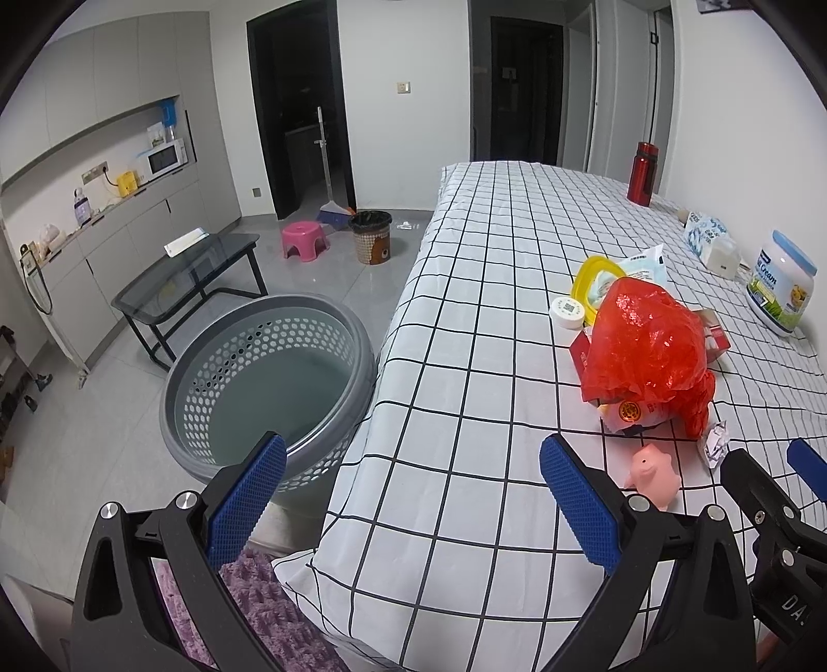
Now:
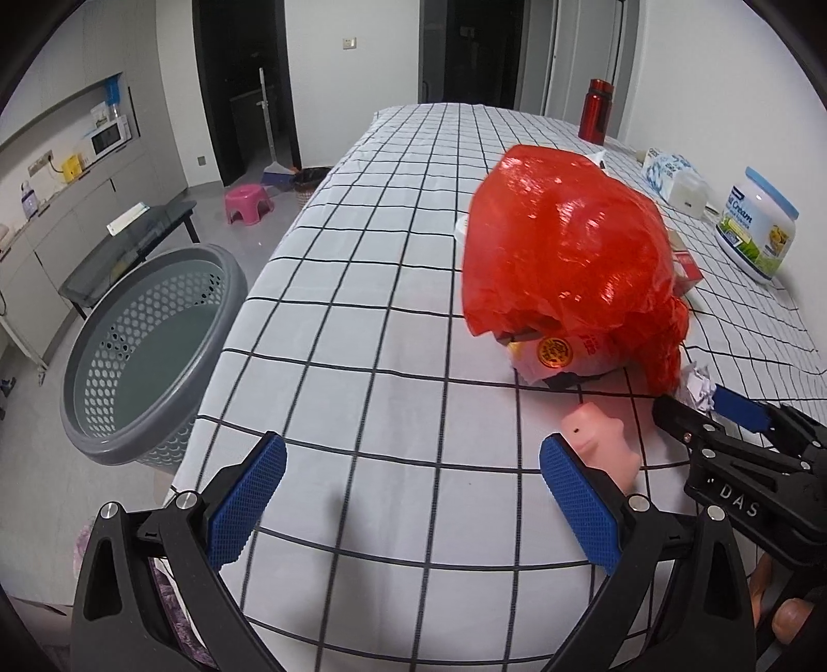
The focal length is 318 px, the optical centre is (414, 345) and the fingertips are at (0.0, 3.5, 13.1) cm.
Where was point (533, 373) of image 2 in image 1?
[616, 425]
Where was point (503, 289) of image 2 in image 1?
[612, 377]
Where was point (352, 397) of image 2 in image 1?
[498, 441]
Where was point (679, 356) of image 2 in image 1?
[707, 411]
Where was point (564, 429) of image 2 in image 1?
[635, 462]
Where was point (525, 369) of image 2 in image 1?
[611, 422]
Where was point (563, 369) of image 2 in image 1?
[634, 423]
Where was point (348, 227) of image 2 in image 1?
[464, 301]
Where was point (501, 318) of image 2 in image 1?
[604, 392]
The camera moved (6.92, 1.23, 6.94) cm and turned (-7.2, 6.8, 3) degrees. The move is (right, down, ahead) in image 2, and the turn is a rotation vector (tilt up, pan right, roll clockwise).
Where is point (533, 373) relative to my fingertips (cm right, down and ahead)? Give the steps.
In image 1: (616, 425)
Lens distortion: too large to triangulate
Depth by eye ≈ 15.2 cm
Right of the camera ≈ 6.0 cm
Down from the camera ≈ 1.4 cm
From the fingertips = (right, down, depth) − fingertips = (6.0, 1.4, 15.2) − (0.0, 3.5, 13.1) = (6.0, -2.1, 2.1) cm
Between the fingers? no
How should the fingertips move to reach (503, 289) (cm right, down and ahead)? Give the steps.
In image 1: (612, 377)
Lens distortion: too large to triangulate
Depth by eye ≈ 11.3 cm
Right of the camera ≈ 3.3 cm
Down from the camera ≈ -2.1 cm
From the fingertips = (right, down, depth) − fingertips = (3.3, -2.1, 11.3) − (0.0, 3.5, 13.1) = (3.3, -5.6, -1.8) cm
Between the fingers? no
